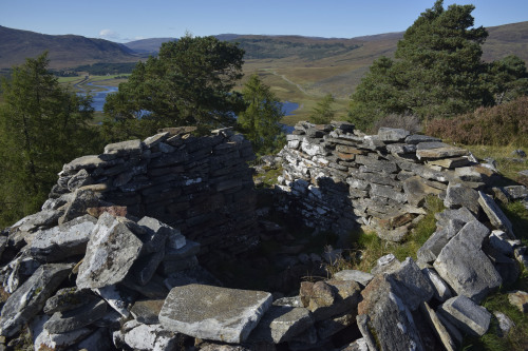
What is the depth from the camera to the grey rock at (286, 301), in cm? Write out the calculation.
Edge pixels: (272, 303), (302, 303)
True size parallel to the image plane ≈ 38.6 cm
Apparent size = 302 − 272 = 30 px
Focal length ≈ 310 px
Distance from the camera = focal length × true size ÷ apparent size = 310 × 38.6 ÷ 30 = 398.9 cm
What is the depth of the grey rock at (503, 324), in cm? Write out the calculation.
Edge pixels: (496, 310), (505, 335)
True size parallel to the image plane ≈ 32.1 cm
Apparent size = √((505 − 496)² + (335 − 310)²) = 27 px
Distance from the camera = focal length × true size ÷ apparent size = 310 × 32.1 ÷ 27 = 368.6 cm
